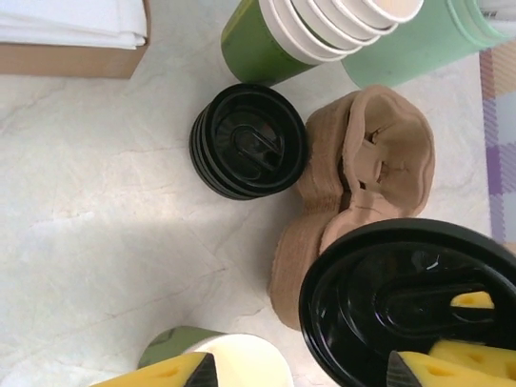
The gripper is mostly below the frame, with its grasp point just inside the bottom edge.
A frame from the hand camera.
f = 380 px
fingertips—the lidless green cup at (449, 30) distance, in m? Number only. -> 0.356
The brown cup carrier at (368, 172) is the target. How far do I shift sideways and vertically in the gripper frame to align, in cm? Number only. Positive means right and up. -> +6.6, -3.5
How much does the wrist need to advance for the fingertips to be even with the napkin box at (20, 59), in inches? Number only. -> 7.3
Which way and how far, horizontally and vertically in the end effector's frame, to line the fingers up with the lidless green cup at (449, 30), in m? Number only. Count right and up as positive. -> +0.138, +0.087
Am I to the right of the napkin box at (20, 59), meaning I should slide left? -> Yes
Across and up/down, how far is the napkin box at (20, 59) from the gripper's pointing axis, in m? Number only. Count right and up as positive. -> -0.173, +0.067
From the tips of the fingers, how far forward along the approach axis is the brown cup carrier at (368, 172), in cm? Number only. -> 27.7
